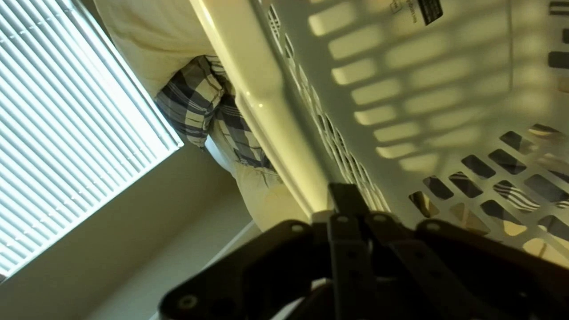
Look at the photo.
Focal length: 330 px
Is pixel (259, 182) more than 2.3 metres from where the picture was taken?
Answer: nope
